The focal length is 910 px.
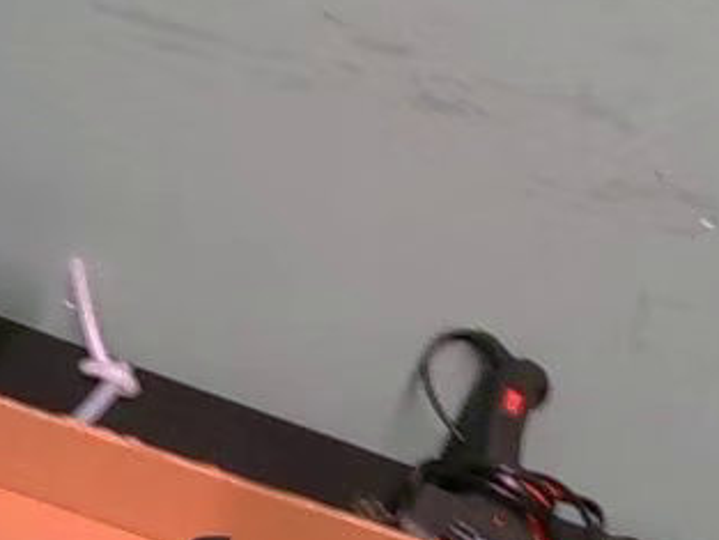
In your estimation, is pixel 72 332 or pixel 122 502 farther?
pixel 72 332

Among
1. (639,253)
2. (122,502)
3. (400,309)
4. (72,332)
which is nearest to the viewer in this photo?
(122,502)

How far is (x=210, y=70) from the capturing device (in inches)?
14.93

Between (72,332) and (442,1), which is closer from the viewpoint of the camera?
(442,1)

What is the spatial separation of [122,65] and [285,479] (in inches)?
7.46

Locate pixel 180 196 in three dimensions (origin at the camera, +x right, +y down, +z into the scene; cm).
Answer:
(-7.9, -3.2, 40.4)

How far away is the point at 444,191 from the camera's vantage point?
37.7 cm

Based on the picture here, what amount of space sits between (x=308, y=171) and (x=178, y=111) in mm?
61

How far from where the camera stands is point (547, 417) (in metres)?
0.408

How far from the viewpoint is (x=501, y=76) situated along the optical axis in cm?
35.5

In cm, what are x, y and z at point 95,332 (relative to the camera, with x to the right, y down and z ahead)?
(-12.2, 2.9, 42.2)

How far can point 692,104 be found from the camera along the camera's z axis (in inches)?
13.54

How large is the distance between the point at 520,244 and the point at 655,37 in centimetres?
9.7

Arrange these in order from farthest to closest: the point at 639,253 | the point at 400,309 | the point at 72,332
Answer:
1. the point at 72,332
2. the point at 400,309
3. the point at 639,253

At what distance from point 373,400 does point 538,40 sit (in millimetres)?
179

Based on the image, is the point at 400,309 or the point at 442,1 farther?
the point at 400,309

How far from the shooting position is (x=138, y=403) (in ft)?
1.348

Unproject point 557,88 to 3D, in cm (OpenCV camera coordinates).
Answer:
(7.7, -7.1, 35.2)

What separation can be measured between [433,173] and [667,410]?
148 millimetres

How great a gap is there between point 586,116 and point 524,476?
14.3 centimetres

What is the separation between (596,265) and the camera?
37.7cm

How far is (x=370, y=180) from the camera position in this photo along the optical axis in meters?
0.382

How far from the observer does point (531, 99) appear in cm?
35.6
